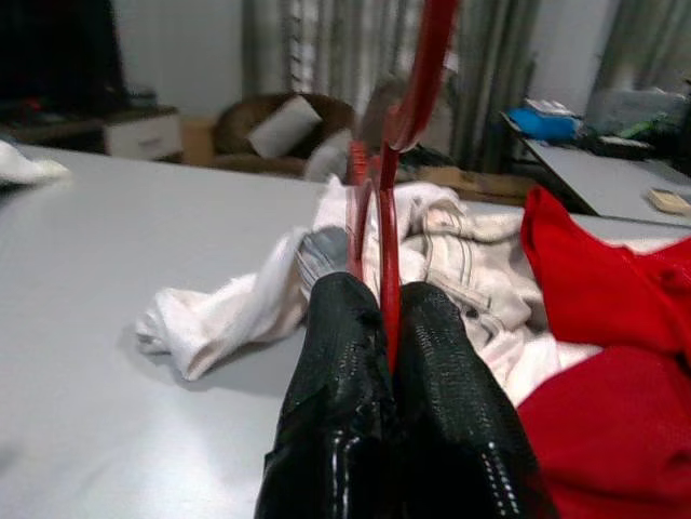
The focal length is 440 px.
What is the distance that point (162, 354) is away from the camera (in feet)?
1.345

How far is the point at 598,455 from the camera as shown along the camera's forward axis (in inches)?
8.24

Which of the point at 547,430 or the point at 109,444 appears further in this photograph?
the point at 109,444

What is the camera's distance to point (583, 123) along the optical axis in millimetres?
1366

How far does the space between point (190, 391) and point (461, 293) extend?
23.9cm

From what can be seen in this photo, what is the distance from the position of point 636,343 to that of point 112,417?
382 millimetres

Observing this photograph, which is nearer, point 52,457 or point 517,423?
point 517,423

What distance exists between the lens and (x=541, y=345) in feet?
0.949

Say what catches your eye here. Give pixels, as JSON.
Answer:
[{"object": "thin red hanger", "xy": [388, 184]}]

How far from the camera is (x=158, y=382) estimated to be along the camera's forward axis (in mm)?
378

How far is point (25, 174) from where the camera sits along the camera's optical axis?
73.1cm

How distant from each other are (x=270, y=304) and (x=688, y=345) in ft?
0.965

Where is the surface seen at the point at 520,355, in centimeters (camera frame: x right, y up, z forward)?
(11.5, -6.4, 28.6)

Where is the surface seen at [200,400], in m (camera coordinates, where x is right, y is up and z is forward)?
(-0.120, -0.119, 0.361)

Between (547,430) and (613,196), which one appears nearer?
(547,430)

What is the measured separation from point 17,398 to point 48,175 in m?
0.584

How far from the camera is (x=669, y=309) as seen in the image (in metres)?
0.289

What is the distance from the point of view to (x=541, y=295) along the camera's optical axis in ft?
1.029
